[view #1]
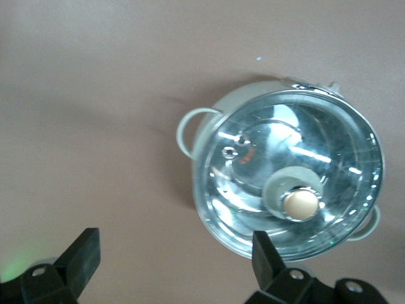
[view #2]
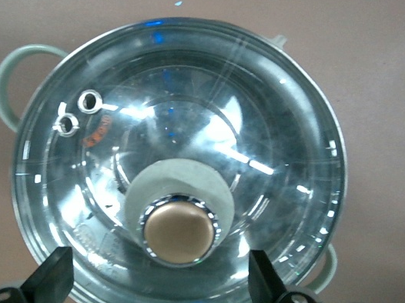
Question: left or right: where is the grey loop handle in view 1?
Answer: right

